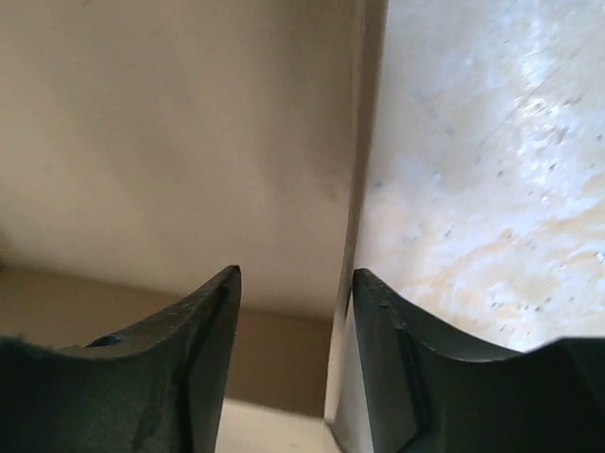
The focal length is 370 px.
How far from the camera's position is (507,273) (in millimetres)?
187

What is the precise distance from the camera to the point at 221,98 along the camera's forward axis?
0.17 m

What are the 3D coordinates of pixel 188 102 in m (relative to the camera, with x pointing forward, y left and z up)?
(0.175, 0.054, 0.060)

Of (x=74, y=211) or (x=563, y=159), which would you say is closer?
(x=563, y=159)

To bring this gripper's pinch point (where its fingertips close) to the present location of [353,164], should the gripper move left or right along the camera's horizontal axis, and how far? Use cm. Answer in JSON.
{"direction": "right", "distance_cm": 2.7}

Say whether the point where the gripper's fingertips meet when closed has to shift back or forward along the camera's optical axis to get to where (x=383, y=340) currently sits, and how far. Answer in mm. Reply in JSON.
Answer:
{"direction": "back", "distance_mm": 51}

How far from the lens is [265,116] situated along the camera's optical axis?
17.1 centimetres

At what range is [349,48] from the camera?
5.83 inches

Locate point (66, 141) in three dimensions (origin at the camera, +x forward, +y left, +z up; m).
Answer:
(0.203, 0.130, 0.049)

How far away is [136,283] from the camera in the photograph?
0.25 m

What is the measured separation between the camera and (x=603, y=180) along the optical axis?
153 millimetres

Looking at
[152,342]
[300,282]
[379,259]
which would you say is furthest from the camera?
[300,282]

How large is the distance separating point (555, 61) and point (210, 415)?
0.553ft

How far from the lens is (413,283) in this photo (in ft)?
0.67

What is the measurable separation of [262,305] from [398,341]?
6.42 inches

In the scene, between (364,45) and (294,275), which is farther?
(294,275)

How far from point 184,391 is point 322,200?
0.12 m

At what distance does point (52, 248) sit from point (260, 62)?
20.1 cm

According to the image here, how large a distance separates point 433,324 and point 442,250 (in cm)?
10.6

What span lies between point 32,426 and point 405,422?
0.07 meters

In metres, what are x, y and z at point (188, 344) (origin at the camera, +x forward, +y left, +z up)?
(0.084, 0.026, -0.026)

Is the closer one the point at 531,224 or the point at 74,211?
the point at 531,224

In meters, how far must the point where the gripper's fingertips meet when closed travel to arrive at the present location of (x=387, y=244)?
0.07

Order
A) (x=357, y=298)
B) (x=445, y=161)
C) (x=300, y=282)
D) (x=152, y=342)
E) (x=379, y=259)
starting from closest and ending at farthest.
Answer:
(x=152, y=342), (x=357, y=298), (x=445, y=161), (x=379, y=259), (x=300, y=282)

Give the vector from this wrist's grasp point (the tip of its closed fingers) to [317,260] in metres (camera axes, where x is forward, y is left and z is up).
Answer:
(0.060, -0.012, 0.003)

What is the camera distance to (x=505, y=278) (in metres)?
0.19

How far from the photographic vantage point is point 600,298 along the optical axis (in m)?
0.18
